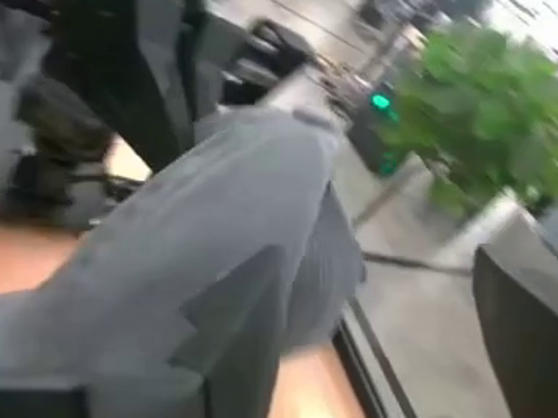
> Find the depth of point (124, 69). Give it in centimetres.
21.6 cm
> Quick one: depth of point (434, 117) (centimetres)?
45.8 cm
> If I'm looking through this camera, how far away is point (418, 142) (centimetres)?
47.8 cm
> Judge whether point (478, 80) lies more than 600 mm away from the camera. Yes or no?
no
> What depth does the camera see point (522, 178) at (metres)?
0.466 m
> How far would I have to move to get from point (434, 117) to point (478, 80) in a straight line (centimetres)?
5.1 cm
